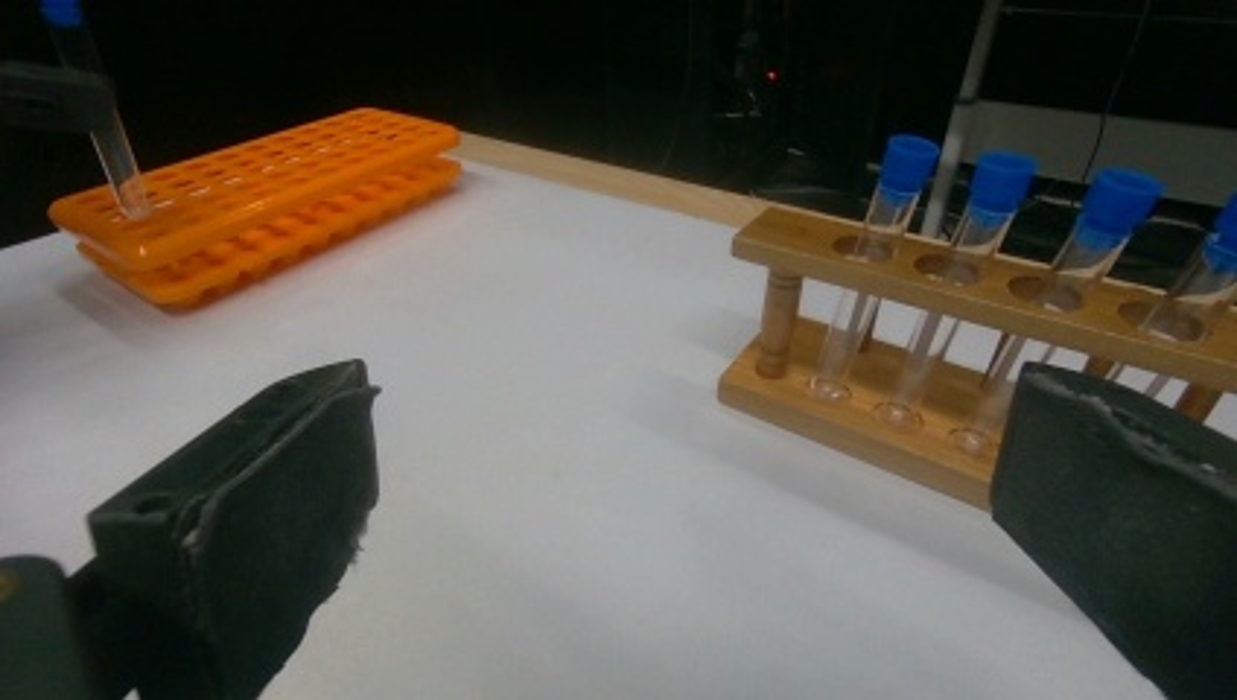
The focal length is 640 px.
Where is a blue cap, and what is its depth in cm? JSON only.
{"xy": [1002, 167], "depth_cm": 18.9}
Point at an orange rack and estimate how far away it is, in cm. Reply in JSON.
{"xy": [272, 196], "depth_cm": 39.2}
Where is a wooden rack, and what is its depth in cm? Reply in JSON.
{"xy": [792, 240], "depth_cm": 24.0}
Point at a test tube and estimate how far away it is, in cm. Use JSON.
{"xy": [908, 161], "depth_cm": 20.5}
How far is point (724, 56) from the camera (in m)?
1.875
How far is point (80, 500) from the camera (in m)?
0.261
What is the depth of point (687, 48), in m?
1.465
